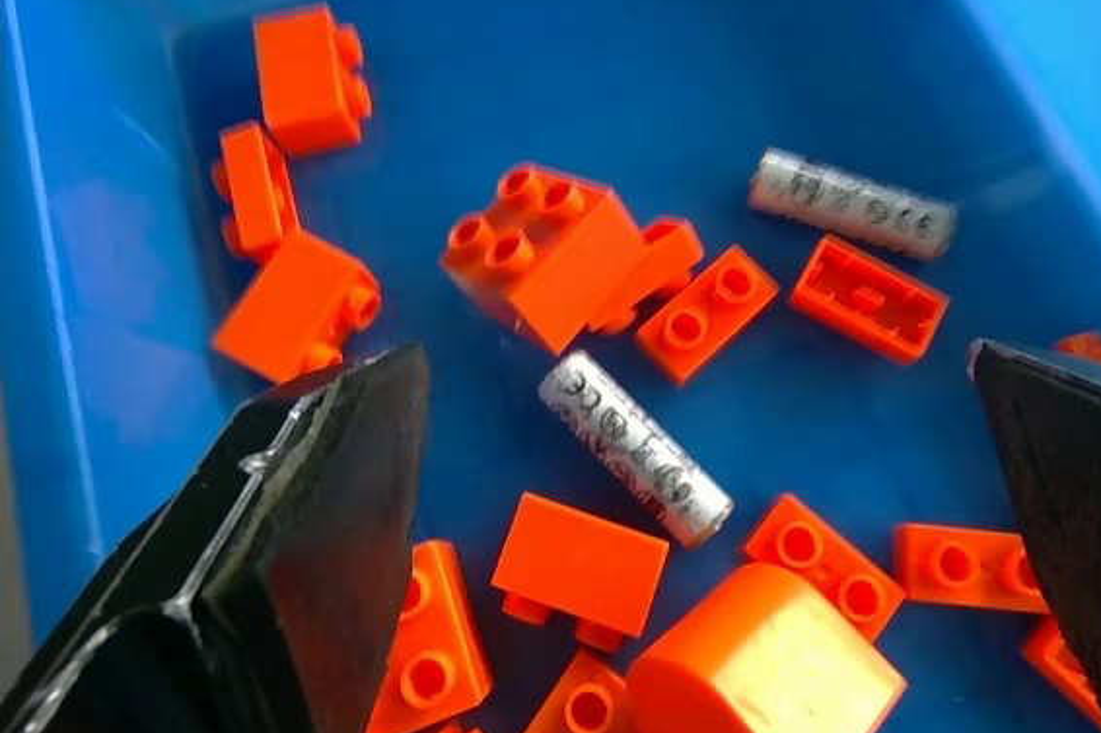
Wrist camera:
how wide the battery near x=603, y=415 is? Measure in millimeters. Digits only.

13

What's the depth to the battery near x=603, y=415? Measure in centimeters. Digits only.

15.0

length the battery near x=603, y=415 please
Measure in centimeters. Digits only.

4.4

